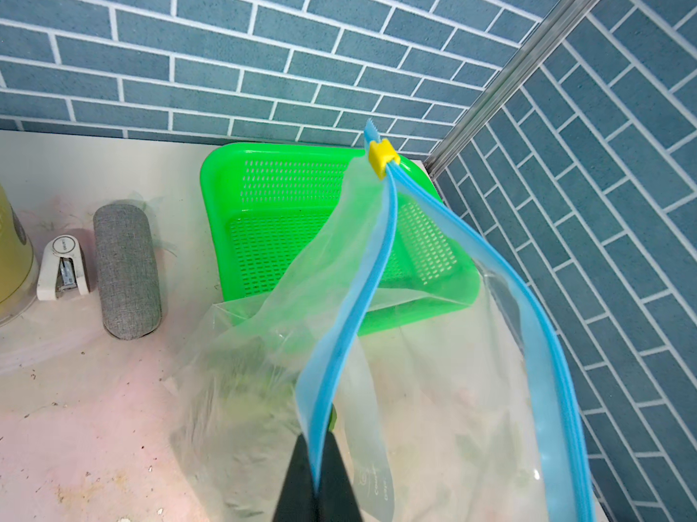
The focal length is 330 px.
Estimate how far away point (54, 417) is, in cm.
31.0
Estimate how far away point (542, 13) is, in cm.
53.6
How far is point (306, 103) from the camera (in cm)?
55.1
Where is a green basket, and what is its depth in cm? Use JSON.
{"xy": [272, 187], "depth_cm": 49.2}
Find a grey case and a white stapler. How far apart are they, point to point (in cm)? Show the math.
Grey case: at (129, 283), depth ≈ 36.2 cm
White stapler: at (60, 267), depth ≈ 35.5 cm
Difference across the image ≈ 7.2 cm
Depth difference = 36.2 - 35.5 = 0.7 cm
Distance = sqrt(difference across the image^2 + depth difference^2) = sqrt(7.2^2 + 0.7^2) = 7.2 cm
